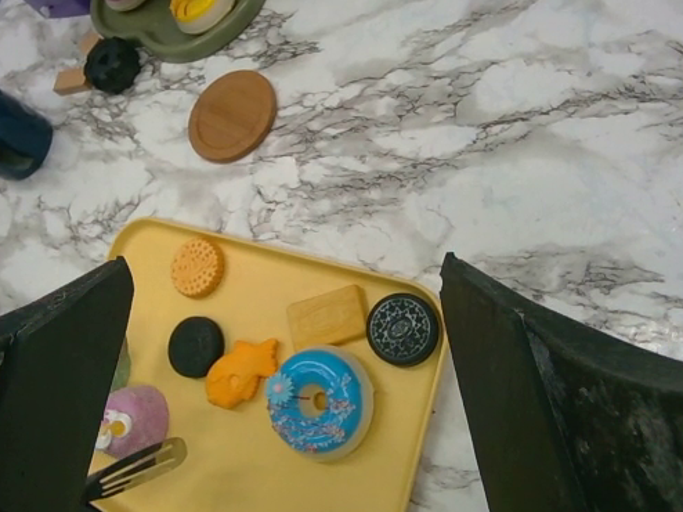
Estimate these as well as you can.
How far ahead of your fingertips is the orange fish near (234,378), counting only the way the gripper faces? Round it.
7 centimeters
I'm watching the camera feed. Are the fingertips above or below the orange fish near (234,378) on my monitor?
above
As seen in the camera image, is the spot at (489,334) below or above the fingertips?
below
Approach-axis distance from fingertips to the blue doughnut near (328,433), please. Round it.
2 centimeters
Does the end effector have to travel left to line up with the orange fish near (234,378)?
yes
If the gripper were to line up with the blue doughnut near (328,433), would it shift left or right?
right
